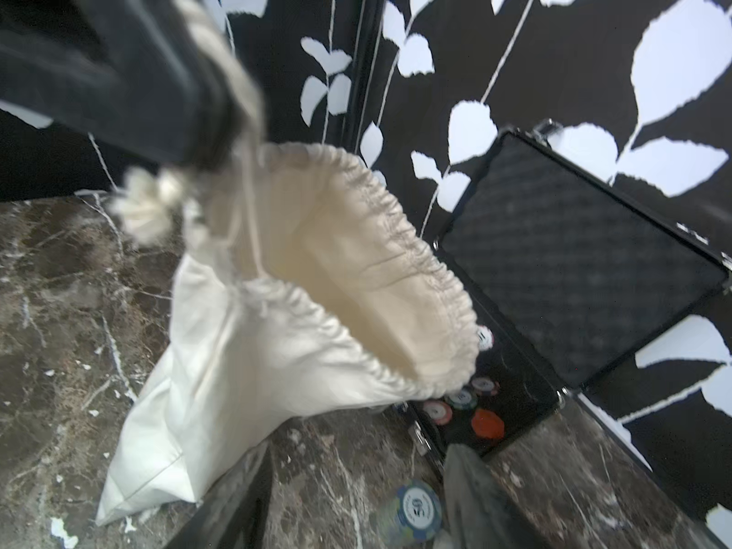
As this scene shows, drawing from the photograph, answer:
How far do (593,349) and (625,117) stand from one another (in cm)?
25.8

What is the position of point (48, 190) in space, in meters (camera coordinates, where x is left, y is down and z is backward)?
(0.536, -0.133, -0.500)

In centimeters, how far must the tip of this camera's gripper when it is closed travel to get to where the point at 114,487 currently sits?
25.2

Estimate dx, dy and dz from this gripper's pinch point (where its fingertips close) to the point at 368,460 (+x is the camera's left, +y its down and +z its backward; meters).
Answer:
(-0.006, 0.135, -0.235)

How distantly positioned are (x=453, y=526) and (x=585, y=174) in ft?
1.356

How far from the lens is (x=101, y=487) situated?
0.840 feet

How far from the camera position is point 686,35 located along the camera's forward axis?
12.78 inches

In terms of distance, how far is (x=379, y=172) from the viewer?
729 mm

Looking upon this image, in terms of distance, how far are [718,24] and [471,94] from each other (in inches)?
10.45

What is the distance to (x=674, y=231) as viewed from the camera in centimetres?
32.2

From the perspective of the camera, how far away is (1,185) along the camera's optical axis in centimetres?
46.4

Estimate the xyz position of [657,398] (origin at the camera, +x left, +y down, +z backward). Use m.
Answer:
(-0.378, 0.150, -0.409)

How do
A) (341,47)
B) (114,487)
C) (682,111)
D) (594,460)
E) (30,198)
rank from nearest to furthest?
(114,487), (682,111), (594,460), (30,198), (341,47)

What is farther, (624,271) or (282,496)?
(624,271)

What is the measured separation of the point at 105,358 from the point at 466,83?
0.619 metres

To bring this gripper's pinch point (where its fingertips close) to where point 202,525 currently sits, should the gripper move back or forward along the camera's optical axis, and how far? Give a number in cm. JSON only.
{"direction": "back", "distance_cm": 3.3}

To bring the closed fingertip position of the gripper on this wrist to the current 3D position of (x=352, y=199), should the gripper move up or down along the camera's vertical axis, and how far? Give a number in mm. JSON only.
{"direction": "up", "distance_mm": 85}

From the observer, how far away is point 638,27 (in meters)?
0.349

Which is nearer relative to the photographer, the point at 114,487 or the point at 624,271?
the point at 114,487

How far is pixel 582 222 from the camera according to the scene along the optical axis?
15.22 inches

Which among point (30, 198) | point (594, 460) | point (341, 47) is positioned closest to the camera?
point (594, 460)

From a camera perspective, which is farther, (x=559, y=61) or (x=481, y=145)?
(x=481, y=145)

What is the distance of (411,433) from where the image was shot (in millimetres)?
341

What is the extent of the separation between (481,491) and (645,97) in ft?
1.517

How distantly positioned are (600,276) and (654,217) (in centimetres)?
7.5

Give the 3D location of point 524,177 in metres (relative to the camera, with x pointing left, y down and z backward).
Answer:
(-0.219, -0.125, -0.437)

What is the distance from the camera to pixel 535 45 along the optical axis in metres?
0.428
